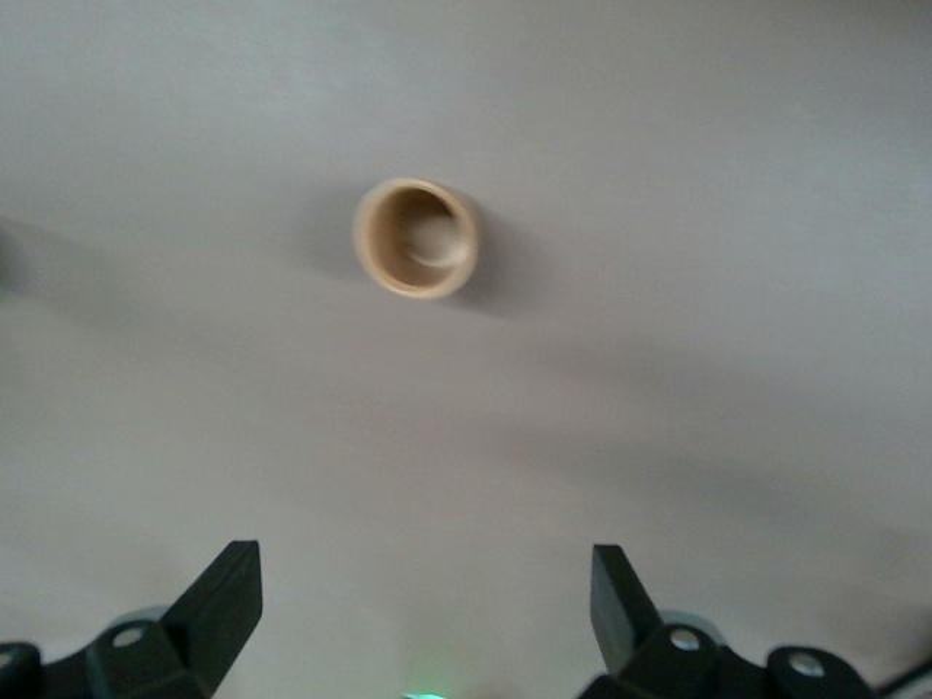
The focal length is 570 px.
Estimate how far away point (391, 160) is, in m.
0.50
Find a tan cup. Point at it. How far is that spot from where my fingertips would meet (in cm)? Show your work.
Where the fingertips would meet: pixel (432, 556), depth ≈ 16.4 cm
Tan cup: pixel (415, 224), depth ≈ 50.7 cm
Forward = object depth − fingertip depth = 50.7 − 16.4 = 34.3 cm
Right of the fingertips ≈ -3.8 cm
Down from the fingertips ≈ -17.4 cm
Distance = √(forward² + right² + down²) = √(34.3² + (-3.8)² + (-17.4)²) = 38.6 cm
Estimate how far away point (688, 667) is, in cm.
9.6
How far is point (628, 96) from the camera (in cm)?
47.4
